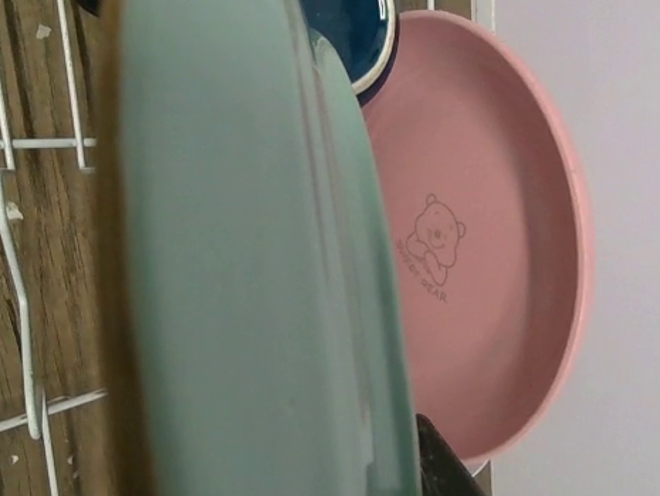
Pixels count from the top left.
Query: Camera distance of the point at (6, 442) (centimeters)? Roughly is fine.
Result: Looking through the camera, the point at (6, 442) is about 24 centimeters away.
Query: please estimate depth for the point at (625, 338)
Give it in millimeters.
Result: The estimated depth of the point at (625, 338) from the camera is 454 millimeters.
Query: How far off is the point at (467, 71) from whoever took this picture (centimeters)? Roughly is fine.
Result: In camera coordinates, the point at (467, 71) has a depth of 21 centimeters.
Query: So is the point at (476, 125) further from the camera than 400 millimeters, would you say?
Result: no
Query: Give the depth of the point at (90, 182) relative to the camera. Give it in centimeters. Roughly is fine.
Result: The point at (90, 182) lies at roughly 26 centimeters from the camera.
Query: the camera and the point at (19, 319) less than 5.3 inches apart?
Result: no
